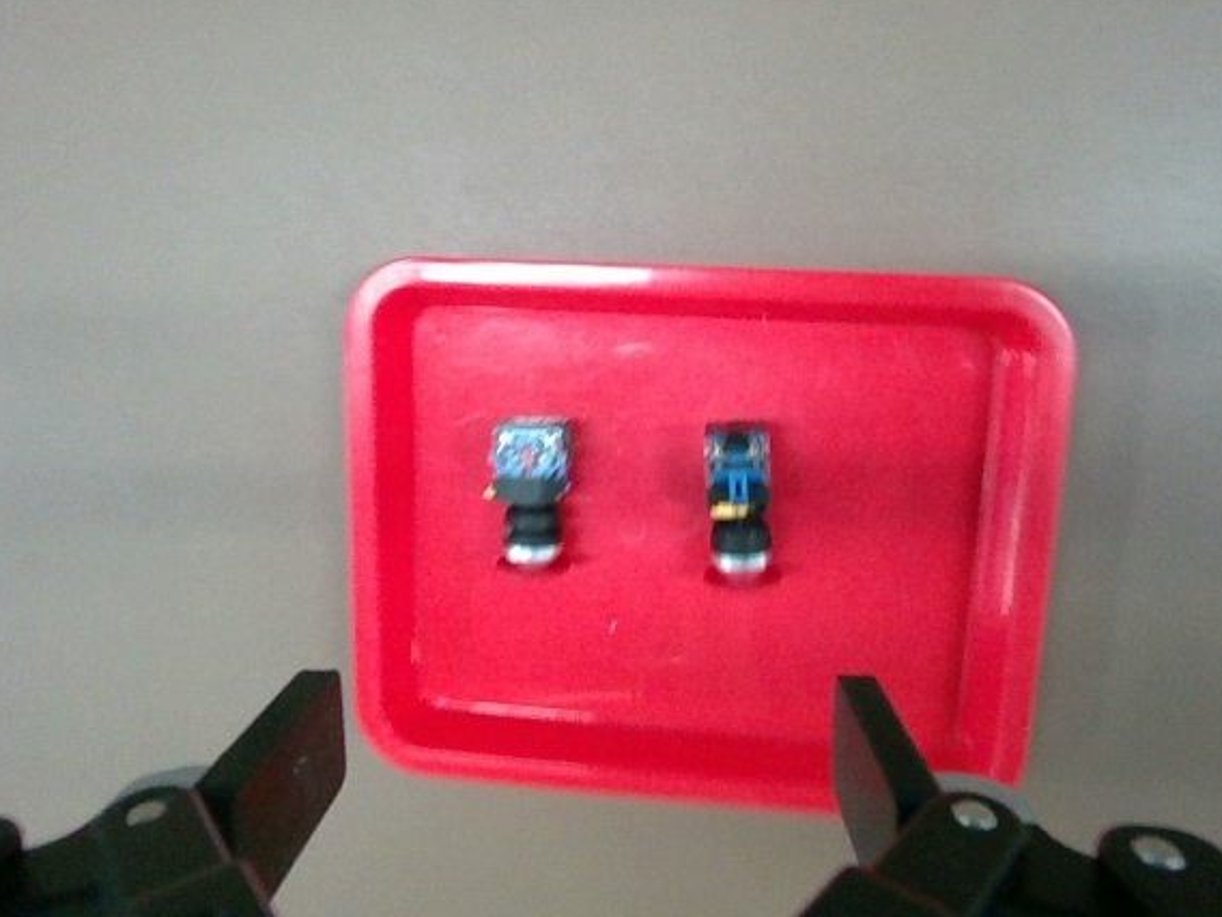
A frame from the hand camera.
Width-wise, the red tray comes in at 33cm.
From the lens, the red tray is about 44cm away.
